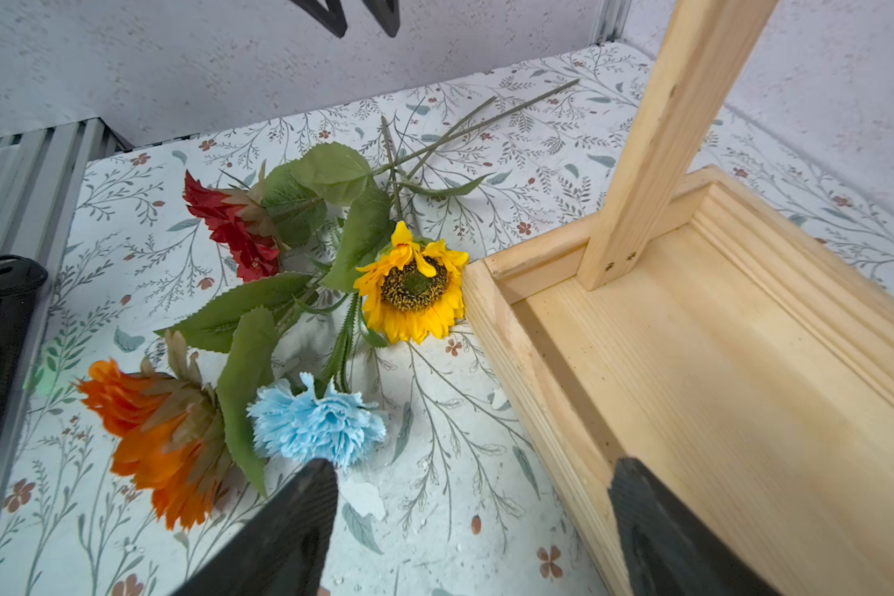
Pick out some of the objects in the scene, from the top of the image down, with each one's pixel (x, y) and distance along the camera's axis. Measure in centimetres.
1. red artificial flower: [255, 254]; 25.1 cm
2. yellow artificial sunflower: [413, 290]; 25.7 cm
3. light blue artificial flower: [341, 429]; 18.7 cm
4. orange artificial flower: [170, 429]; 16.7 cm

